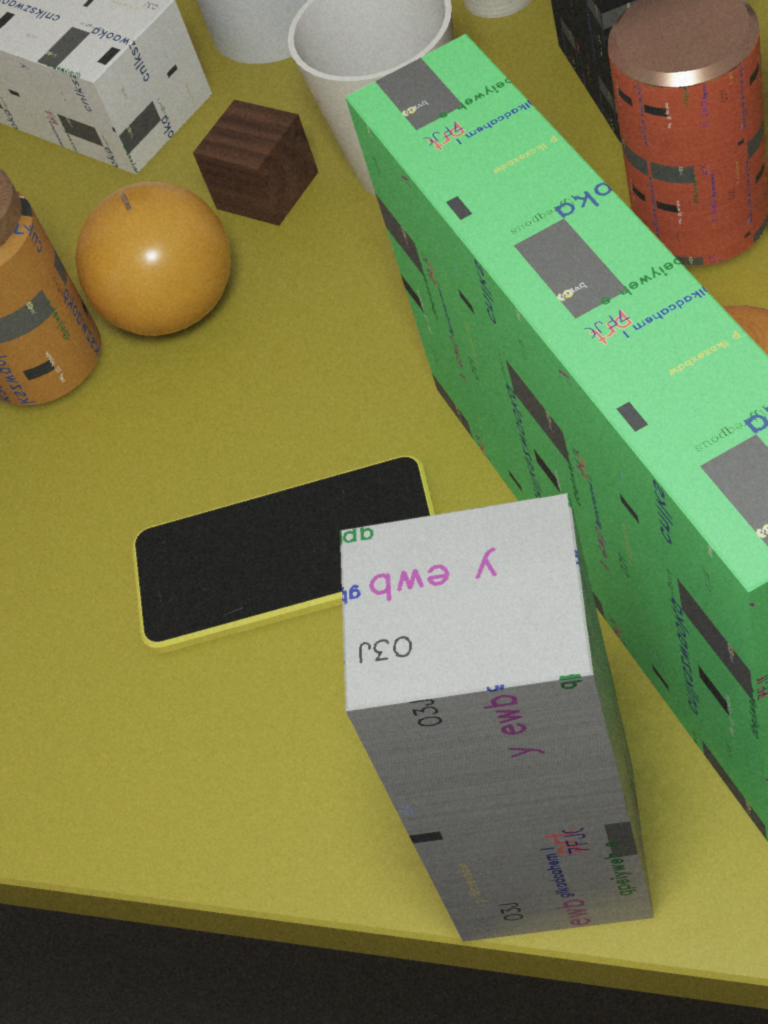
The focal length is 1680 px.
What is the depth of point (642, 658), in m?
0.685
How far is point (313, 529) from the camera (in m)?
0.768
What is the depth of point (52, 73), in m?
0.915
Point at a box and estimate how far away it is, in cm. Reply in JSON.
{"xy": [495, 715], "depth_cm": 50.3}
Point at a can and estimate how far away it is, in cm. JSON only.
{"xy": [693, 124], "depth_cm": 73.9}
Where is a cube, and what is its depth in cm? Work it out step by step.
Location: (256, 162)
Opposite edges: (212, 128), (301, 193)
Size in pixels = sqrt((301 - 212)^2 + (193 - 128)^2) = 110 px
True size: about 5.9 cm
Distance from the camera = focal length * true size / size in pixels = 1680 * 5.9 / 110 = 90.1 cm
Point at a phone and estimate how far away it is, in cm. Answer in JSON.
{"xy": [264, 553], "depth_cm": 76.7}
